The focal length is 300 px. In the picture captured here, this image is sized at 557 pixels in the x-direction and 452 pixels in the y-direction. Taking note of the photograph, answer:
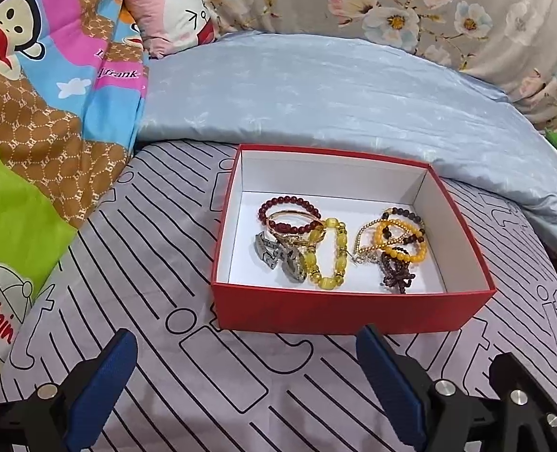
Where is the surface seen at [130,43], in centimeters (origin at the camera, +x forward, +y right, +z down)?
(56.4, -34.8, -46.3)

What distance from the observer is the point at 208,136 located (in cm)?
41.4

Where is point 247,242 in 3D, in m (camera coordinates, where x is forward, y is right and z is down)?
(0.295, -0.031, 0.016)

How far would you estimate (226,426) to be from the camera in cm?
17.1

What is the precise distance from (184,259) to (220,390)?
131mm

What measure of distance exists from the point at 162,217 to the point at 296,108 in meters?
0.293

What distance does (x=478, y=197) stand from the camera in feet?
1.306

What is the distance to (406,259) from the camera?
27.5 centimetres

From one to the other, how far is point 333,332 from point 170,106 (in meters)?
0.429

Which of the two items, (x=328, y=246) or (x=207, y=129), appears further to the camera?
(x=207, y=129)

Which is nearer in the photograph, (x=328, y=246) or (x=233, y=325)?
(x=233, y=325)

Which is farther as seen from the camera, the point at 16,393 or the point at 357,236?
the point at 357,236

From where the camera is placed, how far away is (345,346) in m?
0.224

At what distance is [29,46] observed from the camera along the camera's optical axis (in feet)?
0.903

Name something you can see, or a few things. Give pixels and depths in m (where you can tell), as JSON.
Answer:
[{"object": "dark red bead bracelet", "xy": [288, 214]}, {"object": "dark garnet strand", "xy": [398, 272]}, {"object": "light blue folded quilt", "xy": [316, 92], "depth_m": 0.536}, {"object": "striped bed sheet", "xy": [225, 437], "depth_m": 0.165}, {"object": "red box", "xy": [340, 308], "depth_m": 0.195}, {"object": "yellow bead bracelet", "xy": [328, 255]}]

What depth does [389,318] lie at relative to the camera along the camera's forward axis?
20.9cm

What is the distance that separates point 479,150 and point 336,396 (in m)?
0.522

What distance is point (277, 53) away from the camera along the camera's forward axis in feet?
2.550
